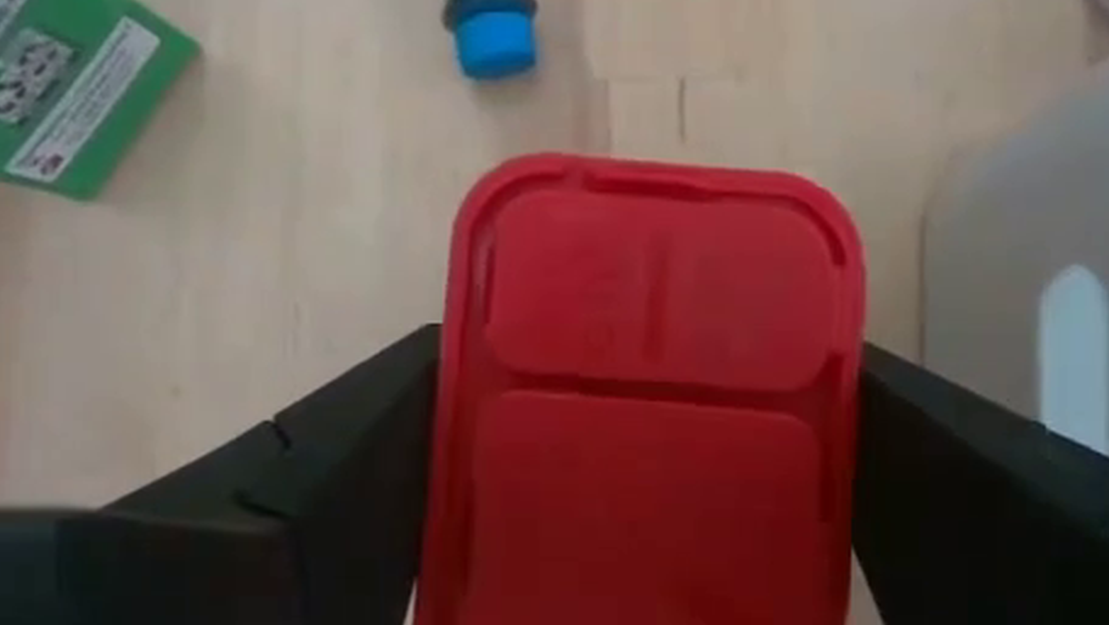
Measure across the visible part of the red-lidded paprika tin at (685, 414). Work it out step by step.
Physical size ≈ 4.7 cm
Edge pixels: (435, 400), (857, 424)
Apparent size = √((857 - 435)² + (424 - 400)²) = 423 px
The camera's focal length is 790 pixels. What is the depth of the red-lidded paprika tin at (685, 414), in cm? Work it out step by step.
Distance from the camera = focal length × physical size / apparent size = 790 × 4.7 / 423 = 8.8 cm
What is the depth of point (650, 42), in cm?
17.5
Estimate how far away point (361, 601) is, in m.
0.07
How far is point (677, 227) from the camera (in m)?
0.09
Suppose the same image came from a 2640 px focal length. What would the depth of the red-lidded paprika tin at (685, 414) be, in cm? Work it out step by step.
Distance from the camera = focal length × physical size / apparent size = 2640 × 4.7 / 423 = 29.3 cm
